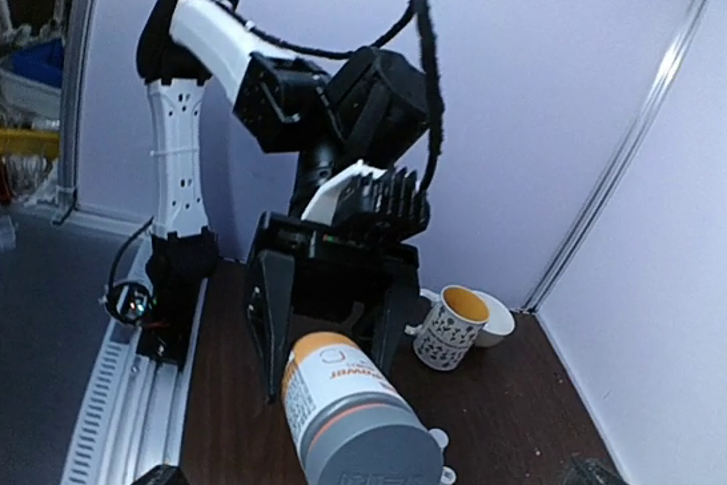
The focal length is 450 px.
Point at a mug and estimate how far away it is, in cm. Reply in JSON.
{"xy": [458, 316], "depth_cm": 66.0}
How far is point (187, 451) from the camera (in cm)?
46.0
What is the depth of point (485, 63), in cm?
69.6
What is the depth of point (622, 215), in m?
0.827
